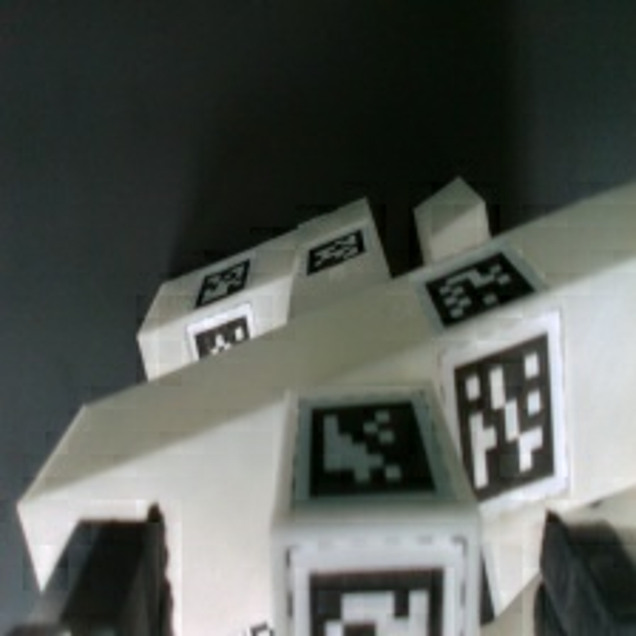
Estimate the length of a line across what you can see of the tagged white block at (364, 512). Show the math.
Actual size ≈ 3.1 cm
Edges: (279, 512), (475, 512)
Size in pixels = 475 − 279 = 196 px
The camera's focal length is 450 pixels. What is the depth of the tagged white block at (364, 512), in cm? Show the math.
Distance from the camera = focal length × actual size / size in pixels = 450 × 3.1 / 196 = 7.1 cm
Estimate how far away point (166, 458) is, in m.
0.105
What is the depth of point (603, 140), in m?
0.188
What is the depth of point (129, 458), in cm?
10.6
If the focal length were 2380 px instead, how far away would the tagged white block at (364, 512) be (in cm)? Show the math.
Distance from the camera = focal length × actual size / size in pixels = 2380 × 3.1 / 196 = 37.6 cm
